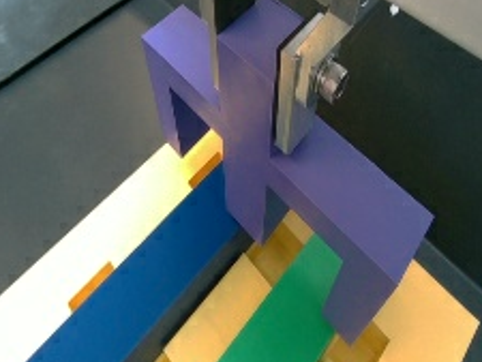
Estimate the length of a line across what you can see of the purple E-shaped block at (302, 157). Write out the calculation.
Real size: about 15.7 cm
Opposite edges: (175, 11), (402, 273)
Size in the image = sqrt((402 - 175)^2 + (273 - 11)^2) = 347 px
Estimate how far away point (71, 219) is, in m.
0.308
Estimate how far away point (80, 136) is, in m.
0.353
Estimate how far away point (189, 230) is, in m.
0.211
